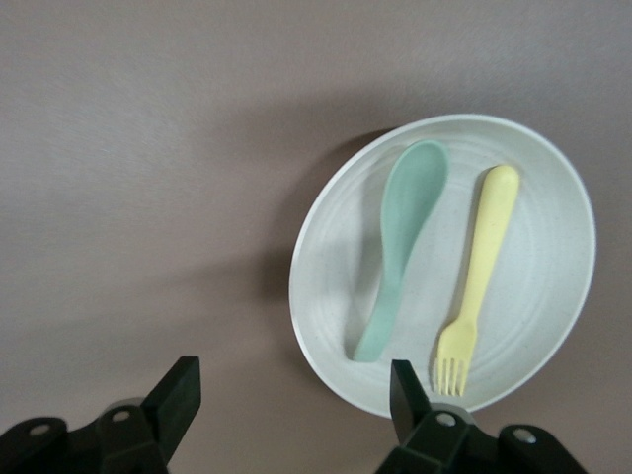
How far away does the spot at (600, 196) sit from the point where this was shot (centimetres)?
27 centimetres
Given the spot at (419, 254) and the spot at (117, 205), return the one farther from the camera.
the spot at (419, 254)
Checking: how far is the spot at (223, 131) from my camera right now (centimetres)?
22 centimetres
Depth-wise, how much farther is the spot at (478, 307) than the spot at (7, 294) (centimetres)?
4 centimetres
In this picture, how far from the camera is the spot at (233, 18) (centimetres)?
20 centimetres
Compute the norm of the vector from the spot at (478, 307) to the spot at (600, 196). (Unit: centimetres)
12 centimetres
